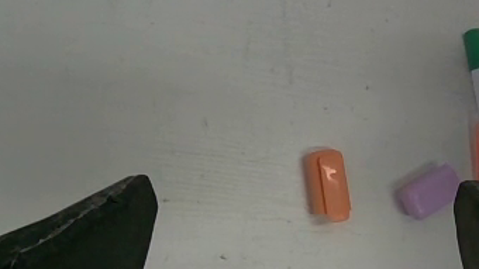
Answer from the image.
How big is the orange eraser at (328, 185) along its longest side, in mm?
Best guess, 44 mm.
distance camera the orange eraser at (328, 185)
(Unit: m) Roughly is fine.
I'd say 0.34 m.
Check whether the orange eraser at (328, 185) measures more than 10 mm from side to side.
yes
